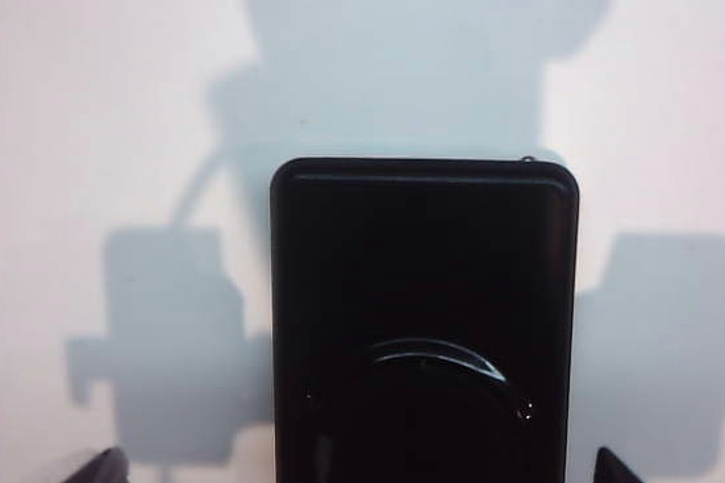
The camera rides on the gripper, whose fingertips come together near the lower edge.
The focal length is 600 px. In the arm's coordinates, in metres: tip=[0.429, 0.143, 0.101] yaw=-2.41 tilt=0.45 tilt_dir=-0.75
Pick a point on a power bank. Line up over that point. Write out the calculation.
Power bank: pixel (424, 348)
Spot straight below the gripper: (383, 373)
Gap right in the image ≈ 0.009 m
Gap up in the image ≈ 0.007 m
Image right, in the arm's axes = (cos(yaw), sin(yaw)) = (cos(-2.41), sin(-2.41)) = (-0.744, -0.668)
Image up, in the arm's axes = (-sin(yaw), cos(yaw)) = (0.668, -0.744)
Move = gap right × image right + gap up × image up = 0.009 × (-0.744, -0.668) + 0.007 × (0.668, -0.744) = (-0.002, -0.011) m
New position = tip + move = (0.429, 0.143) + (-0.002, -0.011) = (0.427, 0.132) m
Length of the move = √((-0.002)² + (-0.011)²) = 0.011 m
Lined up before the move (within 0.02 m)? 0.011 < 0.02, so yes
